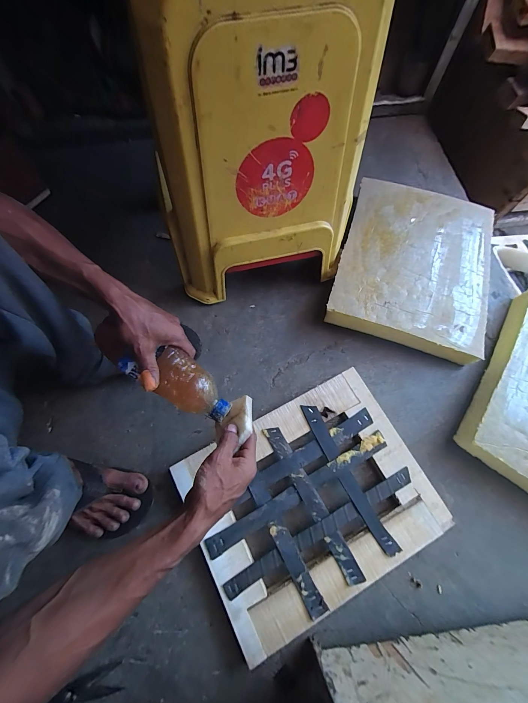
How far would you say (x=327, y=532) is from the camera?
468 mm

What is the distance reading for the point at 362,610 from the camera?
1.499 feet

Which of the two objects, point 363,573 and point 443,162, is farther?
point 443,162

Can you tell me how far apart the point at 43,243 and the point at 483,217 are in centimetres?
85.2

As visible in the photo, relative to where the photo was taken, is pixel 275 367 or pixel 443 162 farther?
pixel 443 162

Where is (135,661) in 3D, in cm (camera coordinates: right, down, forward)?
(-19.6, 47.3, 43.0)

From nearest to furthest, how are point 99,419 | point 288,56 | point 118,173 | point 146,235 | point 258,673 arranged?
1. point 288,56
2. point 258,673
3. point 99,419
4. point 146,235
5. point 118,173

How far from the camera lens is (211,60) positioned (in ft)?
0.917

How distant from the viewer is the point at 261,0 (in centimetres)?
25.5

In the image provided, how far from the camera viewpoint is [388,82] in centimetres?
78.4

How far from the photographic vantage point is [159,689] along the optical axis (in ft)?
1.375

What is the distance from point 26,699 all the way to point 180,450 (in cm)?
31.9

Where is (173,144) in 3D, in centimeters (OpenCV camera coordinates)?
(-11.4, -26.1, 35.5)

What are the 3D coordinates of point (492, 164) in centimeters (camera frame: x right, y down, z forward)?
(61.1, -50.2, 75.6)

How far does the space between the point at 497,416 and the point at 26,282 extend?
0.728 meters

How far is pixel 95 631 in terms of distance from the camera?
0.264m

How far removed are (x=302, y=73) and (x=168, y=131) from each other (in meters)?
0.165

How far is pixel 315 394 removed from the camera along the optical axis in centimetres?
54.6

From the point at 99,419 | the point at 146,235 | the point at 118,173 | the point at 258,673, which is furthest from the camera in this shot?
the point at 118,173

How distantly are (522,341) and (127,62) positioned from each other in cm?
108.3

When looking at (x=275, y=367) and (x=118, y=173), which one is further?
(x=118, y=173)

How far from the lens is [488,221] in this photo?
651 mm

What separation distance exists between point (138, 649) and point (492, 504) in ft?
2.093
